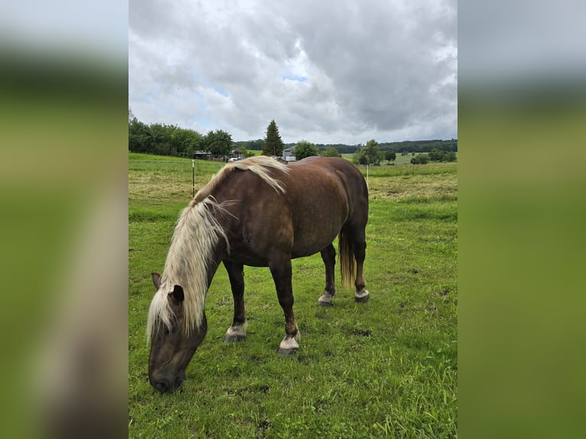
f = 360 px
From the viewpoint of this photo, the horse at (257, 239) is 2.50 meters away.
